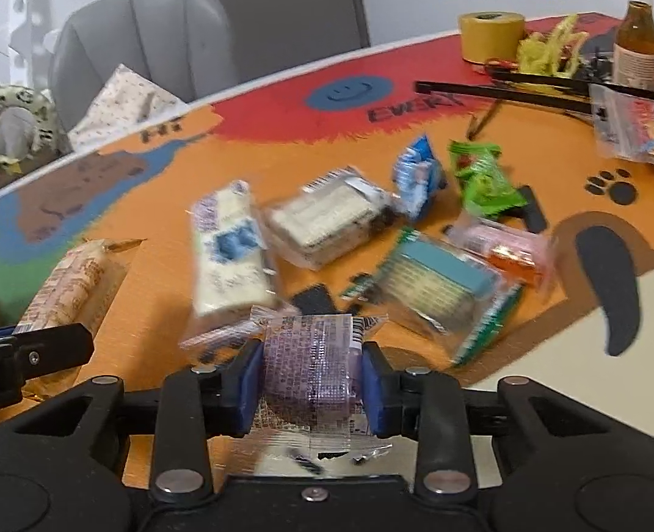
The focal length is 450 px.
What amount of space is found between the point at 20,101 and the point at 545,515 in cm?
181.7

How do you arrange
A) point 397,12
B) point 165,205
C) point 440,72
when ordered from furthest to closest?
point 397,12 > point 440,72 > point 165,205

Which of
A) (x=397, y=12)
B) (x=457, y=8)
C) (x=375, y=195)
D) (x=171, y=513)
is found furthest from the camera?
(x=397, y=12)

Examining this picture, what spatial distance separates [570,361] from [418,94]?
324 mm

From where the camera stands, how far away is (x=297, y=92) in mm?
497

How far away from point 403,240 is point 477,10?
1.110 metres

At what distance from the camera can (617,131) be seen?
28.8 centimetres

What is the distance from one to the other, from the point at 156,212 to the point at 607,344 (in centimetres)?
33.9

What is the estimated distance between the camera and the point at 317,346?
0.138m

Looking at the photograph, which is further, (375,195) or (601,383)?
(375,195)

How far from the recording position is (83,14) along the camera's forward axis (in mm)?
897

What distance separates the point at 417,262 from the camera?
0.231m

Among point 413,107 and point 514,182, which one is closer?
point 514,182

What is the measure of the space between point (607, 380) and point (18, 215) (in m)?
0.550

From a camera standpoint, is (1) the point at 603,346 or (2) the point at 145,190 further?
(2) the point at 145,190

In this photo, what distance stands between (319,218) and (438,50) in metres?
0.384

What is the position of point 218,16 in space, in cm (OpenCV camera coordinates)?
(-23.7, -54.4, 87.7)

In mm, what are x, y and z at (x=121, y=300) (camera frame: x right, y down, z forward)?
(-139, 24, 288)

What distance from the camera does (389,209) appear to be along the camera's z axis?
27.9 centimetres

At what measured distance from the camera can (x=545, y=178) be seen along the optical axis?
0.296 m

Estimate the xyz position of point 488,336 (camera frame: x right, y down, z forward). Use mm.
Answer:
(78, 35, 209)

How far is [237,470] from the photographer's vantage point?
18.9 cm

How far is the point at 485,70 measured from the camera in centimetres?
44.0
